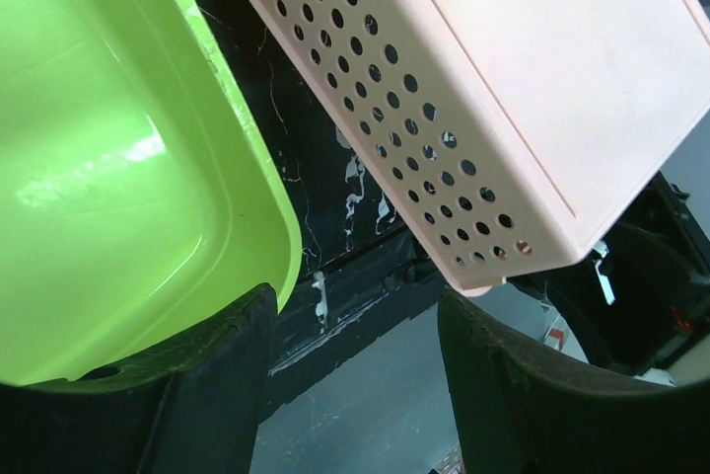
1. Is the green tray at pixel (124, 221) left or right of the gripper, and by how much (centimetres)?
Left: 15.0 centimetres
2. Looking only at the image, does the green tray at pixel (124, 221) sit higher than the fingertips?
Yes
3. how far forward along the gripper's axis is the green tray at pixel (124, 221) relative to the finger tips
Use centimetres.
10.1 centimetres
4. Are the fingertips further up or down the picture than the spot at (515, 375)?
Up
